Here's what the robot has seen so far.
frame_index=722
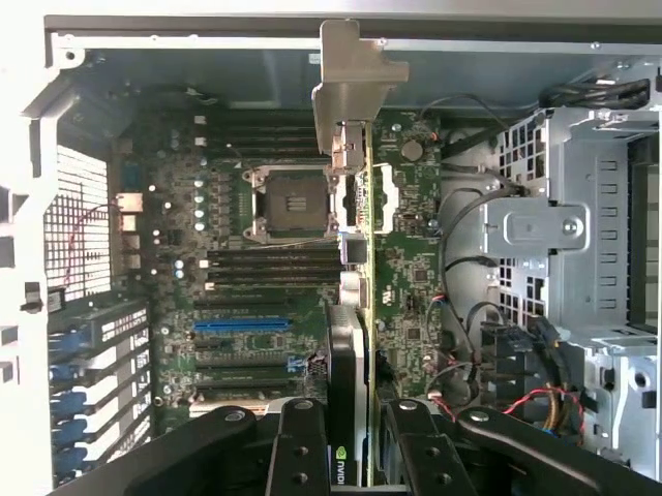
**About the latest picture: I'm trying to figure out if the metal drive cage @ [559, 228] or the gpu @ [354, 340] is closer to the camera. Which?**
gpu

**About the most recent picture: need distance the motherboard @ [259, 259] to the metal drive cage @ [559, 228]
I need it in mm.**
265

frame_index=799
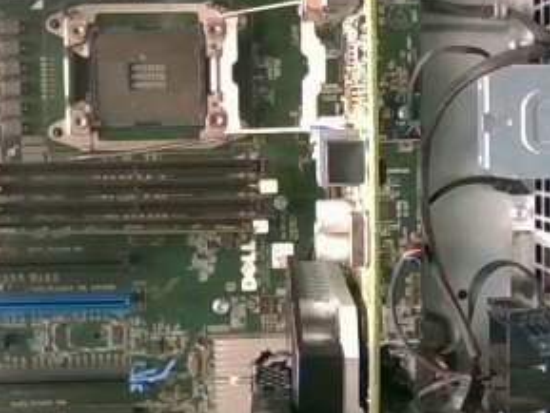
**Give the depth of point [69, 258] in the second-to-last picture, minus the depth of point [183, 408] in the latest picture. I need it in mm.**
-118

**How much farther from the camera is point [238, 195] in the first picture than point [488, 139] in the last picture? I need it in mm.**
78

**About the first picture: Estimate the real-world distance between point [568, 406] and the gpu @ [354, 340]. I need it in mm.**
281

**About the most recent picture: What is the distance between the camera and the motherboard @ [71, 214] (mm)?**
390

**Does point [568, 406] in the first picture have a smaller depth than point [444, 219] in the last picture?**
Yes.

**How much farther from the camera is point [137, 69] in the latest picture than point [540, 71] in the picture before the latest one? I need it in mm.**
82

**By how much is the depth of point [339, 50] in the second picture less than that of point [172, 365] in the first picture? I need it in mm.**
52

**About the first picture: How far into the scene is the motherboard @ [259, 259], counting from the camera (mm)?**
394

